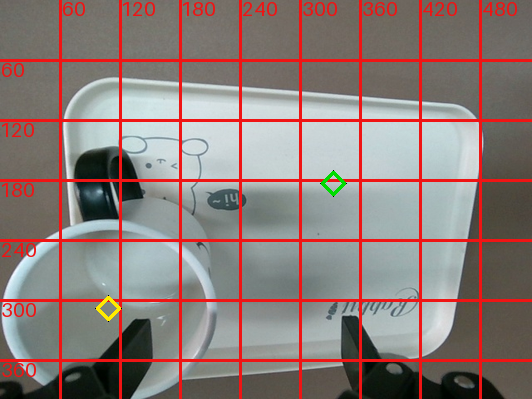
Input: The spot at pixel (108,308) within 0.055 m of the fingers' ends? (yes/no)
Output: no
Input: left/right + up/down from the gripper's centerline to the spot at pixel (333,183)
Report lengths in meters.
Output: 0.06 m to the right, 0.07 m up
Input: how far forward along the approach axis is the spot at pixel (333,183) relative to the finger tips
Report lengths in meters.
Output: 0.09 m
